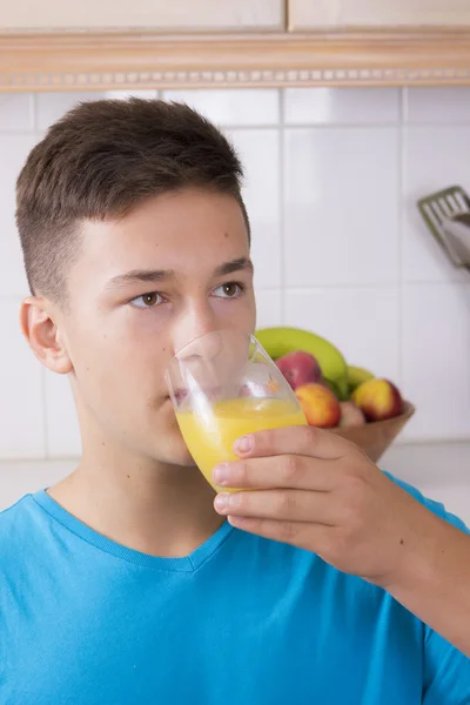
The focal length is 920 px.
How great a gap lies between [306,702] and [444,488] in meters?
0.69

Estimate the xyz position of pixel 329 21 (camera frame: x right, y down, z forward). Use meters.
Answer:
(0.14, -0.50, 1.39)

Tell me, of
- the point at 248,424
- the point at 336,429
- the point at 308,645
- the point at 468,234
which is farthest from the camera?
the point at 468,234

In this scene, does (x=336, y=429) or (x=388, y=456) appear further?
(x=388, y=456)

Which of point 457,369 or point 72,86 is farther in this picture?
point 457,369

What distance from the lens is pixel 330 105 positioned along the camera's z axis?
5.86ft

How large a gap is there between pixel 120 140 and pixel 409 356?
110 cm

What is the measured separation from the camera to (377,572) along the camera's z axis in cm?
73

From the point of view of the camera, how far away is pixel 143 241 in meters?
0.82

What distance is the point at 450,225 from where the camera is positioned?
169cm

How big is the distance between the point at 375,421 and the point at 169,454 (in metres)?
0.69

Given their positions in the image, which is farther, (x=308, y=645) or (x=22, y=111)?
(x=22, y=111)

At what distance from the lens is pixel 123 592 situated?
870 mm

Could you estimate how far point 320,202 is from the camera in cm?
180

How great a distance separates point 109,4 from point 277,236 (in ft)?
1.95

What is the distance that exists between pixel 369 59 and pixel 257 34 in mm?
182

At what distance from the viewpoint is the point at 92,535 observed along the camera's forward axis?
913 mm

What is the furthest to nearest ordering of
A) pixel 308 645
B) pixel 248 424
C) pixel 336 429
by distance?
pixel 336 429
pixel 308 645
pixel 248 424

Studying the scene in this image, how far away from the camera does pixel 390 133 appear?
1.79 meters

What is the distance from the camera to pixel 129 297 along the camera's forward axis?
0.82 metres

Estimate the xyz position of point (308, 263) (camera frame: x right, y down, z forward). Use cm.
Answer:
(14, -17, 182)

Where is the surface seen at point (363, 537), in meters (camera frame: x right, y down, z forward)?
(0.10, 0.14, 0.70)

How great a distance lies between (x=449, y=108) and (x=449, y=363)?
50 cm
